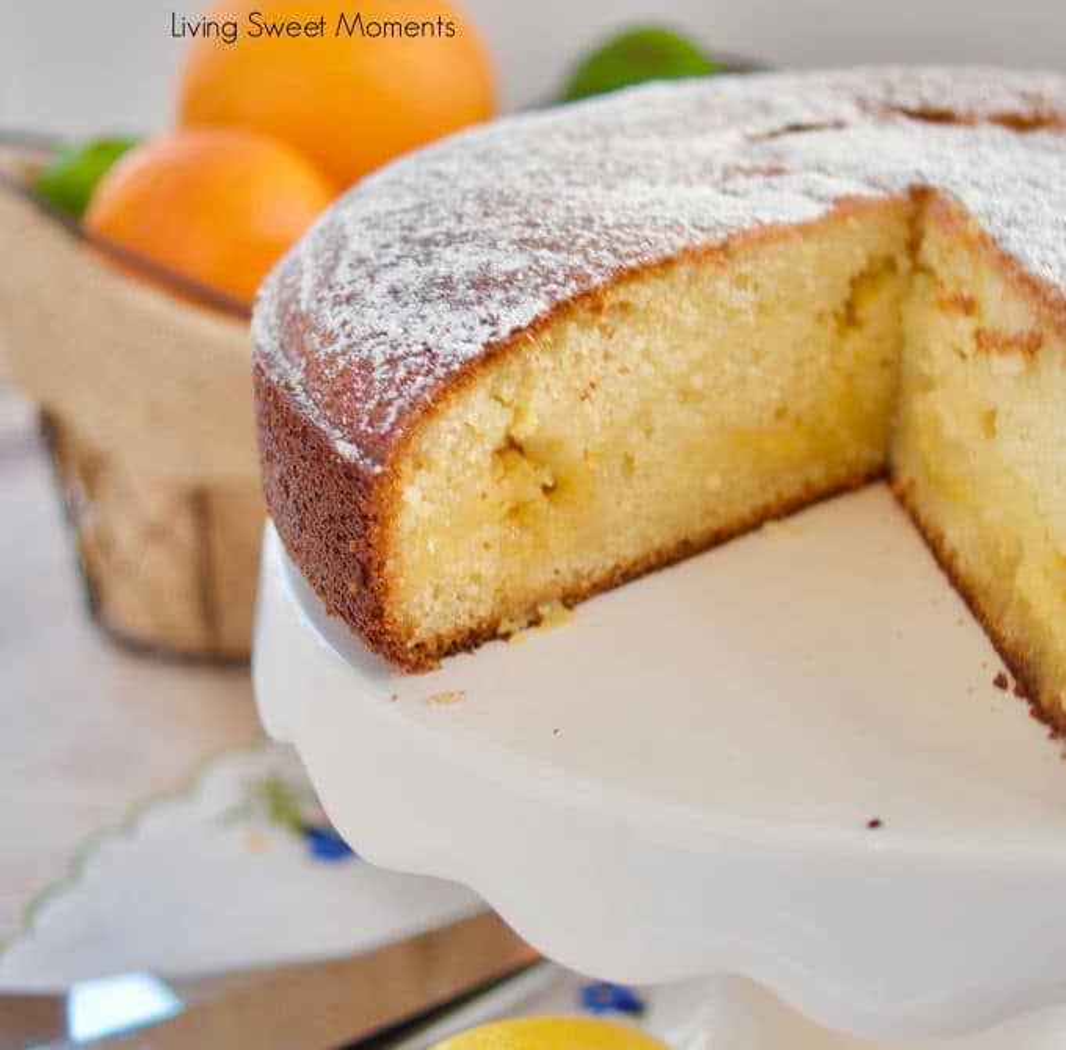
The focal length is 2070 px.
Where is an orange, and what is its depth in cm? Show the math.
Position in the image: (210, 204)
Endpoints: (91, 204), (329, 201)
Apparent size = √((329 - 91)² + (204 - 201)²) = 238 px
True size ≈ 7.5 cm
Depth = focal length · true size / apparent size = 2070 · 7.5 / 238 = 65.2 cm
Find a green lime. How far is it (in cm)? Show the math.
Position in the image: (638, 61)
Endpoints: (569, 79), (701, 49)
Apparent size = √((701 - 569)² + (79 - 49)²) = 135 px
True size ≈ 4.7 cm
Depth = focal length · true size / apparent size = 2070 · 4.7 / 135 = 72.1 cm
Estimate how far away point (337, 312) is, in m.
0.505
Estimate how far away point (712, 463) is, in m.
0.546
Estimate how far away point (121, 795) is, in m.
0.695
